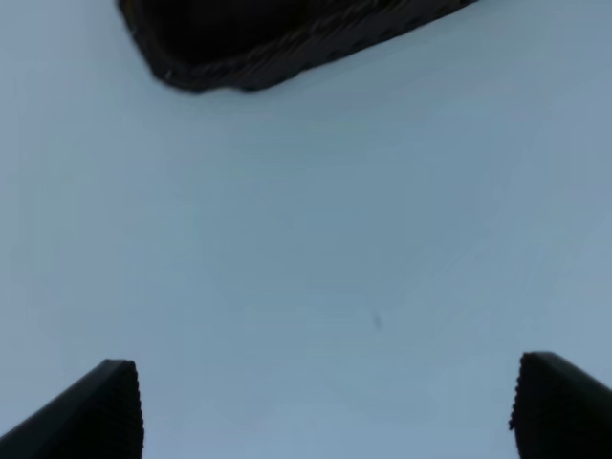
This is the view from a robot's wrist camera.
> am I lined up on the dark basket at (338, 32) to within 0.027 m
Nope.
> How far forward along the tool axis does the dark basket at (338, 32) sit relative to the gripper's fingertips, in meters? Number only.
0.294
